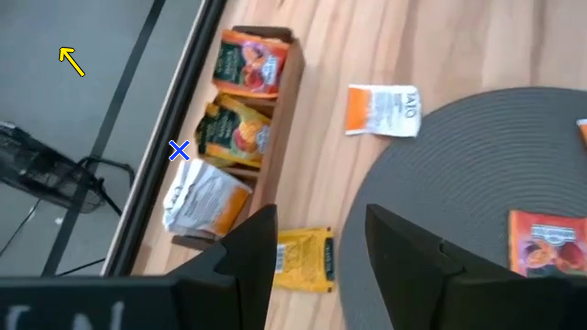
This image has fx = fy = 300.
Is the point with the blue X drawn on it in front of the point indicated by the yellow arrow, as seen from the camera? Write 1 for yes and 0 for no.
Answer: 1
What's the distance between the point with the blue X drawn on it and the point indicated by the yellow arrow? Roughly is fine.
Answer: 73 inches.
